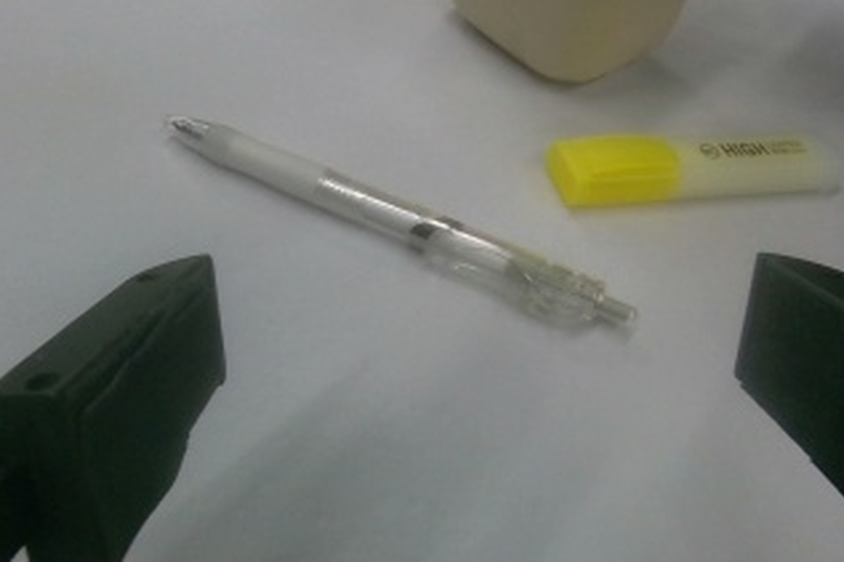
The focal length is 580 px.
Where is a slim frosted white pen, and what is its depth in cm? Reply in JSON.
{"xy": [555, 291], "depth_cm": 15.8}
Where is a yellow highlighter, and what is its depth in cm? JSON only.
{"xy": [616, 169], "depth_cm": 18.6}
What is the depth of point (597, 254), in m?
0.18
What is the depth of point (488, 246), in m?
0.16
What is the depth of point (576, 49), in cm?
21.8
